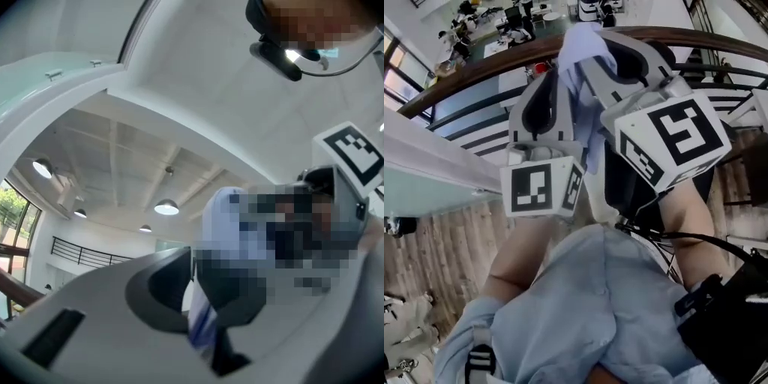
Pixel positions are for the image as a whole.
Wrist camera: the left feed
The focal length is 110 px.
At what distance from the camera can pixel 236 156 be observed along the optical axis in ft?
3.694

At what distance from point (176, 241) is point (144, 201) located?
3.470m

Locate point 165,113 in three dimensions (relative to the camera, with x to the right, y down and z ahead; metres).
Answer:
(-0.226, -0.653, 0.824)

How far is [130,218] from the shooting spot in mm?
5852

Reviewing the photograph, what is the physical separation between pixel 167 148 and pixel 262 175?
7.853ft

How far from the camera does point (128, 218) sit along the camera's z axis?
578.3cm

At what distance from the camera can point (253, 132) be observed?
7.936 ft

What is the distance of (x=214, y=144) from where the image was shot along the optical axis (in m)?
1.023

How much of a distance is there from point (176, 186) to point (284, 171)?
4185mm

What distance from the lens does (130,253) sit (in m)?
5.213

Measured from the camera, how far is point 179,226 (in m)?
7.470

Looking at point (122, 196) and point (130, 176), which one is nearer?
point (130, 176)

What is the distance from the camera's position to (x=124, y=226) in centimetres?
555.1

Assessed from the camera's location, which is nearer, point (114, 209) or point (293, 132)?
point (293, 132)

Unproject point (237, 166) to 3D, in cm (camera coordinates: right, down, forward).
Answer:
(52.4, -30.2, 123.5)

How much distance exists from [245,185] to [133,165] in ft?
13.561

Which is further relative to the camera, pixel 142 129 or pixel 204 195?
pixel 204 195
